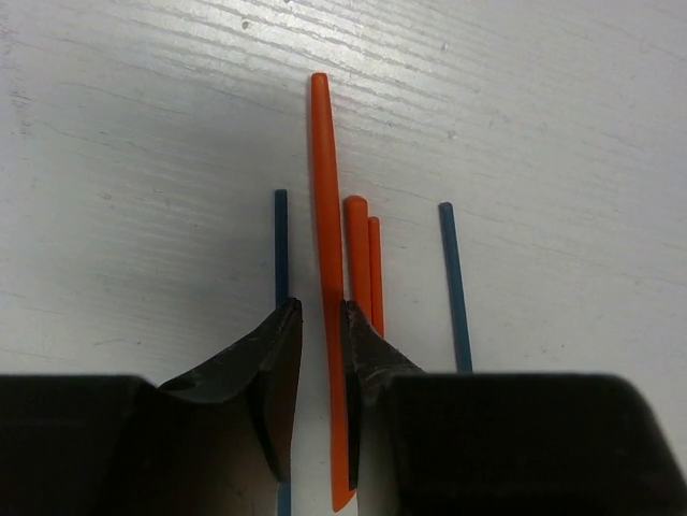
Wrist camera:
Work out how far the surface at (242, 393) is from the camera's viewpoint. around 0.065 m
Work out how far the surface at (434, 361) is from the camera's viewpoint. around 0.176 m
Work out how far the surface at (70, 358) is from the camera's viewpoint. around 0.152 m
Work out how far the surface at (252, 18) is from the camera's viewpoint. around 0.122 m
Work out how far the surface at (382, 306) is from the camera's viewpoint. around 0.163 m
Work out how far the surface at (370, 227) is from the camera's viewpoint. around 0.149 m
